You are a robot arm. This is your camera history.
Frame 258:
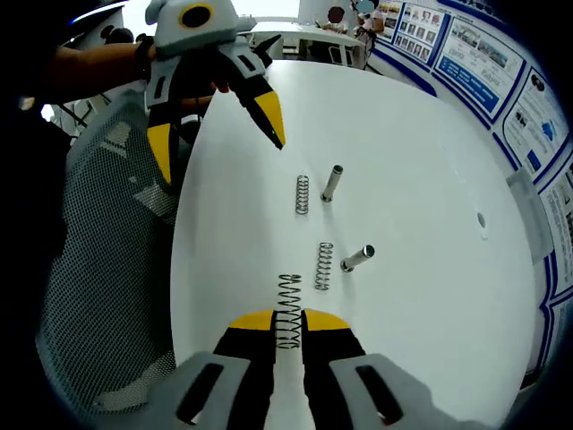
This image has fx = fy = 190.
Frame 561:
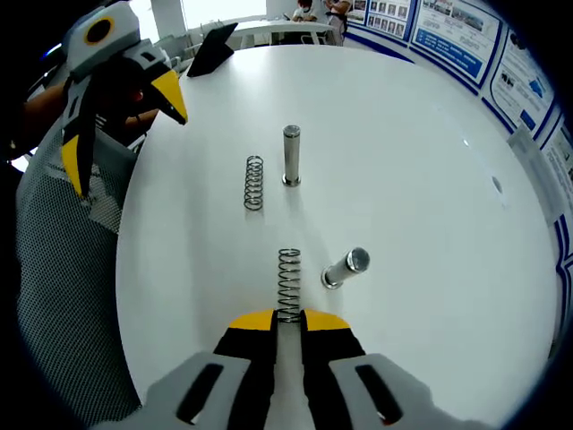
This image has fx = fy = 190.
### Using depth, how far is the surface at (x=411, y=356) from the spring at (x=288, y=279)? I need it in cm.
12.4

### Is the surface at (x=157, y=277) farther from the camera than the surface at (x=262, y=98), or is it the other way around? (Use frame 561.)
surface at (x=262, y=98)

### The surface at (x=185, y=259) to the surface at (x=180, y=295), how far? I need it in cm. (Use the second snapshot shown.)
3.0

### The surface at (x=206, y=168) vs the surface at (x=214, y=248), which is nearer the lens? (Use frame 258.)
surface at (x=214, y=248)

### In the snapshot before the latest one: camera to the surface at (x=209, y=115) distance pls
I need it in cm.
32.1

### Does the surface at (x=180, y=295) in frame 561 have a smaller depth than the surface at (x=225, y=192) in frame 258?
yes

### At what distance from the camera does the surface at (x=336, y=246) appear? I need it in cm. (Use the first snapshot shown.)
21.7

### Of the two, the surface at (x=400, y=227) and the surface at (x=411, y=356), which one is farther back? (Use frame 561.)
surface at (x=400, y=227)

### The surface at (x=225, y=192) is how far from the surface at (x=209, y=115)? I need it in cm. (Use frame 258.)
21.3

